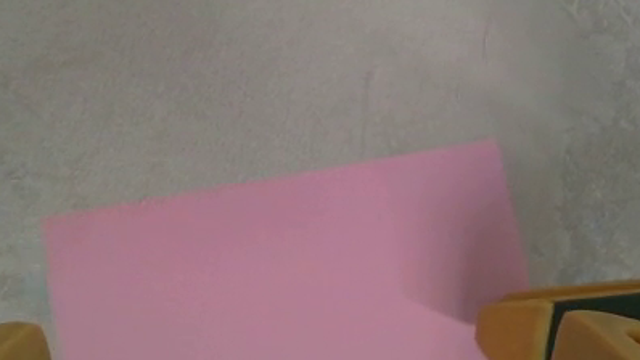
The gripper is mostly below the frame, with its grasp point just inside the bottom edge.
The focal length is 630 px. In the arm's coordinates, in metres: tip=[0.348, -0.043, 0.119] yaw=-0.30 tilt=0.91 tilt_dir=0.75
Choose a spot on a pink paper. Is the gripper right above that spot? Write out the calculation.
Pink paper: at (267, 344)
Going straight down, the gripper lands at: (97, 325)
Gap right in the picture ≈ 0.055 m
Gap up in the picture ≈ -0.006 m
Picture right, in the arm's axes = (cos(yaw), sin(yaw)) = (cos(-0.30), sin(-0.30)) = (0.955, -0.296)
Picture up, in the arm's axes = (-sin(yaw), cos(yaw)) = (0.296, 0.955)
Move = gap right × picture right + gap up × picture up = 0.055 × (0.955, -0.296) + (-0.006) × (0.296, 0.955) = (0.051, -0.022) m
Goal = tip + move = (0.348, -0.043) + (0.051, -0.022) = (0.399, -0.065) m
Distance to move = √(0.051² + (-0.022)²) = 0.056 m
Lined up (within 0.02 m)? 0.056 ≥ 0.02, so no
